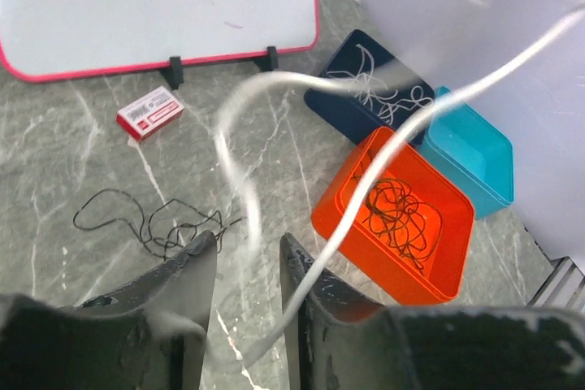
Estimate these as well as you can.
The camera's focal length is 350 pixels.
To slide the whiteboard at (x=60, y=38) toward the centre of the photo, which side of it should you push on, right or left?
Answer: left
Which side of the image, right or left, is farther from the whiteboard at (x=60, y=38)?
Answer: right
